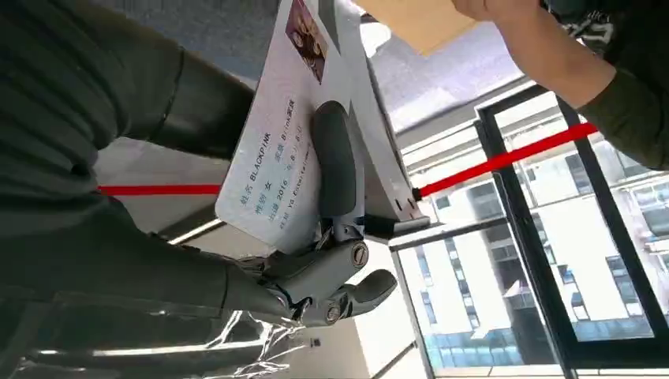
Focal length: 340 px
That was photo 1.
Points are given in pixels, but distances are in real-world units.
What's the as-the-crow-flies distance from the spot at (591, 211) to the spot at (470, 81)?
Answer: roughly 1.38 m
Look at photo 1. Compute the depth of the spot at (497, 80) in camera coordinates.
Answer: roughly 2.60 m
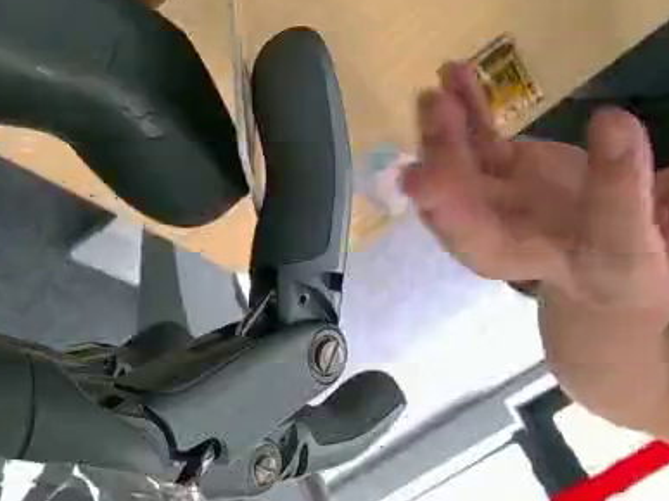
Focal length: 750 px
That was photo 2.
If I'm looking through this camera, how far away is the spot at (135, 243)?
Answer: roughly 1.58 m
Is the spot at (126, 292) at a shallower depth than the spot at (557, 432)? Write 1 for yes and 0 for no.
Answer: 1
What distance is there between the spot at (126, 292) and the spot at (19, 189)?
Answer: roughly 0.45 m
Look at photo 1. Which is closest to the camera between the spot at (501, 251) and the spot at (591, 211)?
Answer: the spot at (591, 211)
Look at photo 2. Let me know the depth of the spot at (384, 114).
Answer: roughly 0.52 m
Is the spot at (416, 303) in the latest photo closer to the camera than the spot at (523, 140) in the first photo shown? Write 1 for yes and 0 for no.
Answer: 1
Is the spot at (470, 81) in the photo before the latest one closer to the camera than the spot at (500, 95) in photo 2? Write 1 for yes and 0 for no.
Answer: 0
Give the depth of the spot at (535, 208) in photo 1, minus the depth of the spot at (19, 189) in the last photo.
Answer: 1.46 m
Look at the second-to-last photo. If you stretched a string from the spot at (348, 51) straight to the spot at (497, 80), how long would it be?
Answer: roughly 1.79 m
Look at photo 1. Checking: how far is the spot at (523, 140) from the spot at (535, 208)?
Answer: roughly 0.59 m
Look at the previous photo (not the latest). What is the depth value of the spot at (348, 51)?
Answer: roughly 1.31 m
